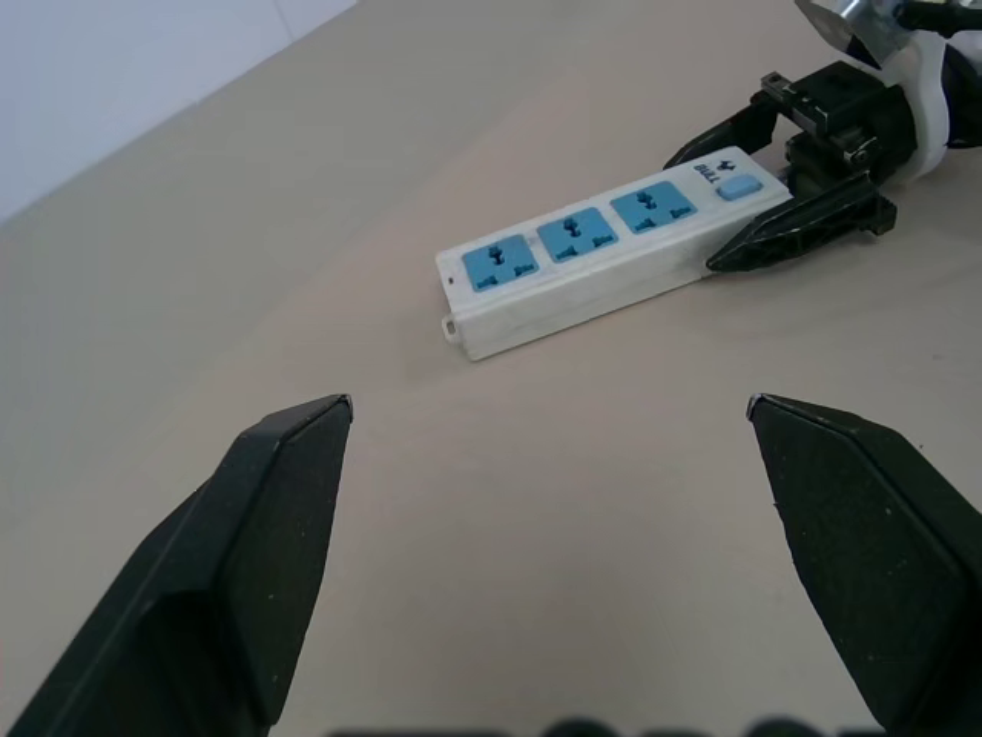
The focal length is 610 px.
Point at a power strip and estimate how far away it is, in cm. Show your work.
Location: (635, 241)
Endpoints: (451, 309), (785, 187)
Size in pixels = sqrt((785 - 451)**2 + (309 - 187)**2) = 356 px
True size ~ 16.5 cm
Depth = focal length * true size / size in pixels = 610 * 16.5 / 356 = 28.3 cm
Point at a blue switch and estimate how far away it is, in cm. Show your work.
Location: (744, 185)
Endpoints: (721, 194), (758, 180)
Size in pixels = sqrt((758 - 721)**2 + (194 - 180)**2) = 40 px
True size ~ 1.8 cm
Depth = focal length * true size / size in pixels = 610 * 1.8 / 40 = 27.4 cm
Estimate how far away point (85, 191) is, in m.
0.533
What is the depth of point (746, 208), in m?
0.279
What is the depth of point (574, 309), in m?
0.292
